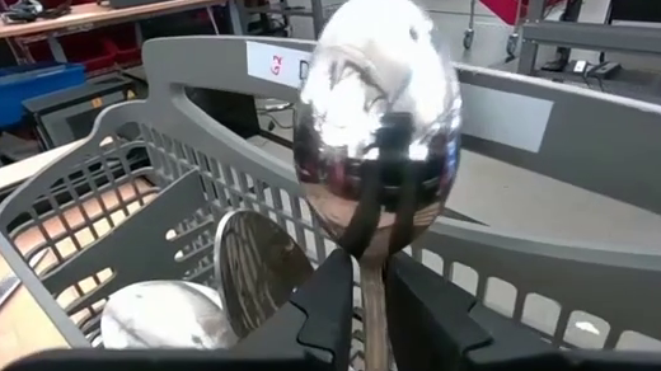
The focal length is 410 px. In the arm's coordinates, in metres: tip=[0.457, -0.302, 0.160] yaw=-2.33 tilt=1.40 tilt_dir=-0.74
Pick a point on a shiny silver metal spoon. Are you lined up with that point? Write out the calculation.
Shiny silver metal spoon: at (376, 121)
Where the gripper would land if it went straight down: (369, 261)
Offset right in the image ≈ 0.004 m
Offset up in the image ≈ -0.006 m, after correcting for the viewing angle (in raw pixels, the point is above the landing spot)
Image right, in the arm's axes = (cos(yaw), sin(yaw)) = (cos(-2.33), sin(-2.33)) = (-0.688, -0.725)
Image up, in the arm's axes = (-sin(yaw), cos(yaw)) = (0.725, -0.688)
Move = offset right · image right + offset up · image up = 0.004 · (-0.688, -0.725) + (-0.006) · (0.725, -0.688) = (-0.007, 0.001) m
Goal = tip + move = (0.457, -0.302) + (-0.007, 0.001) = (0.450, -0.301) m
Distance to move = √((-0.007)² + 0.001²) = 0.007 m
Lined up (within 0.02 m)? 0.007 < 0.02, so yes
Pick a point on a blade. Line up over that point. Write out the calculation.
Blade: at (1, 291)
Where the gripper would land if it went straight down: (369, 261)
Offset right in the image ≈ -0.310 m
Offset up in the image ≈ 0.171 m, after correcting for the viewing angle (in raw pixels, the point is below the landing spot)
Image right, in the arm's axes = (cos(yaw), sin(yaw)) = (cos(-2.33), sin(-2.33)) = (-0.688, -0.725)
Image up, in the arm's axes = (-sin(yaw), cos(yaw)) = (0.725, -0.688)
Move = offset right · image right + offset up · image up = -0.310 · (-0.688, -0.725) + 0.171 · (0.725, -0.688) = (0.337, 0.107) m
Goal = tip + move = (0.457, -0.302) + (0.337, 0.107) = (0.794, -0.195) m
Distance to move = √(0.337² + 0.107²) = 0.354 m
Lined up to begin with (within 0.02 m)? 0.354 ≥ 0.02, so no
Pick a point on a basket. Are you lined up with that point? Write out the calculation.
Basket: at (163, 170)
Where the gripper would land if it went straight down: (369, 261)
Offset right in the image ≈ -0.116 m
Offset up in the image ≈ 0.137 m
Image right, in the arm's axes = (cos(yaw), sin(yaw)) = (cos(-2.33), sin(-2.33)) = (-0.688, -0.725)
Image up, in the arm's axes = (-sin(yaw), cos(yaw)) = (0.725, -0.688)
Move = offset right · image right + offset up · image up = -0.116 · (-0.688, -0.725) + 0.137 · (0.725, -0.688) = (0.179, -0.010) m
Goal = tip + move = (0.457, -0.302) + (0.179, -0.010) = (0.636, -0.312) m
Distance to move = √(0.179² + (-0.010)²) = 0.179 m
Lined up (within 0.02 m)? 0.179 ≥ 0.02, so no
